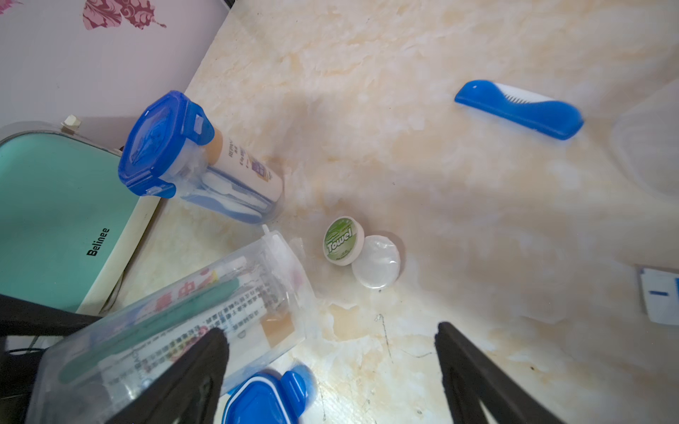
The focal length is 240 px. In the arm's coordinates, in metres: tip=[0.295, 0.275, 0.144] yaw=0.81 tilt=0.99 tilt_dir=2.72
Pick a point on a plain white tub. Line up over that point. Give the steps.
Plain white tub: pixel (377, 260)
Going straight down, the gripper lands at: (401, 334)
Offset right in the picture: about -0.014 m
Offset up in the picture: about 0.057 m
Picture right, in the arm's axes = (cos(yaw), sin(yaw)) = (cos(0.81), sin(0.81)) = (0.689, 0.724)
Picture up, in the arm's axes = (-sin(yaw), cos(yaw)) = (-0.724, 0.689)
Move = offset right * picture right + offset up * picture up = -0.014 * (0.689, 0.724) + 0.057 * (-0.724, 0.689) = (-0.051, 0.029) m
Target = tip + move = (0.295, 0.275) + (-0.051, 0.029) = (0.244, 0.304) m
Length of the move = sqrt((-0.051)^2 + 0.029^2) = 0.059 m
Lined up to begin with (within 0.02 m)? 0.059 >= 0.02, so no
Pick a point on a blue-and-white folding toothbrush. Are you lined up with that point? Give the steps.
Blue-and-white folding toothbrush: pixel (518, 110)
Going straight down, the gripper lands at: (401, 334)
Offset right in the picture: about 0.124 m
Offset up in the picture: about 0.167 m
Picture right, in the arm's axes = (cos(yaw), sin(yaw)) = (cos(0.81), sin(0.81)) = (0.689, 0.724)
Picture up, in the arm's axes = (-sin(yaw), cos(yaw)) = (-0.724, 0.689)
Move = offset right * picture right + offset up * picture up = 0.124 * (0.689, 0.724) + 0.167 * (-0.724, 0.689) = (-0.035, 0.205) m
Target = tip + move = (0.295, 0.275) + (-0.035, 0.205) = (0.260, 0.480) m
Length of the move = sqrt((-0.035)^2 + 0.205^2) = 0.208 m
Lined up (within 0.02 m)? 0.208 >= 0.02, so no
